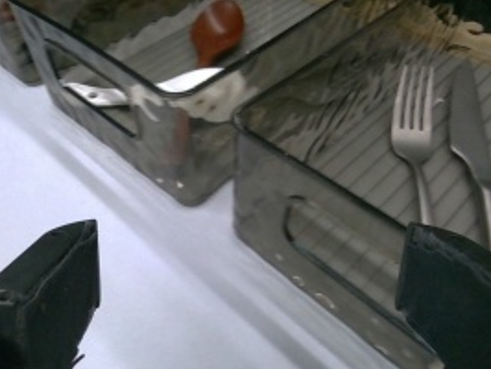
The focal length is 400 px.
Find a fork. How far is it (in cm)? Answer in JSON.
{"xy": [410, 124], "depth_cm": 25.4}
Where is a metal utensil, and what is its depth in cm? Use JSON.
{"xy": [467, 130], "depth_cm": 25.0}
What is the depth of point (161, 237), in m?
0.216
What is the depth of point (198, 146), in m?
0.196
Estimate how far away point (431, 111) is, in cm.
25.7
